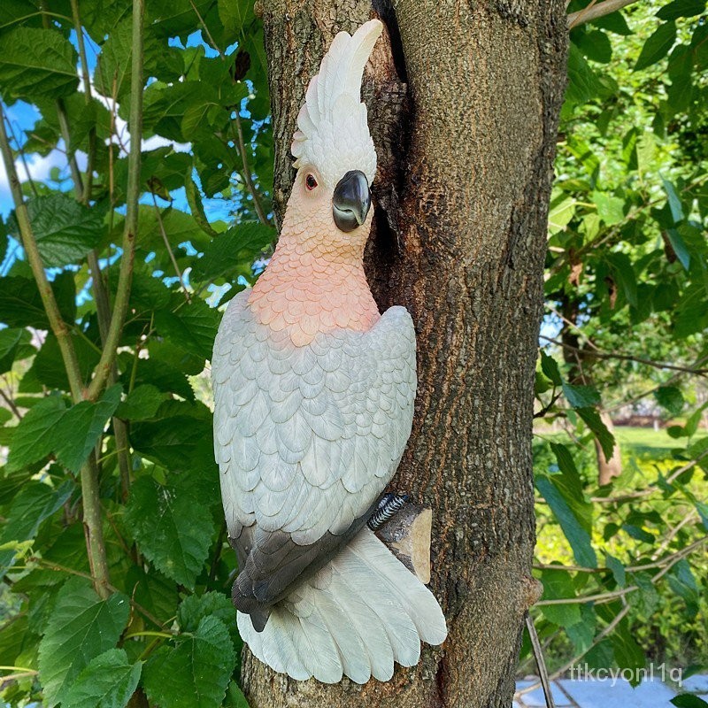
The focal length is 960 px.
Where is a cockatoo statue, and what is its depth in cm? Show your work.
Location: (318, 418)
Opposite edges: (318, 678), (339, 35)
Size in pixels = sqrt((339 - 318)^2 + (678 - 35)^2) = 643 px
Physical size: about 30.5 cm
Distance = focal length * physical size / size in pixels = 960 * 30.5 / 643 = 45.5 cm
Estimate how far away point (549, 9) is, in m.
0.50
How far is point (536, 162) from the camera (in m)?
0.50
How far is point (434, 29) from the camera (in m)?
0.49
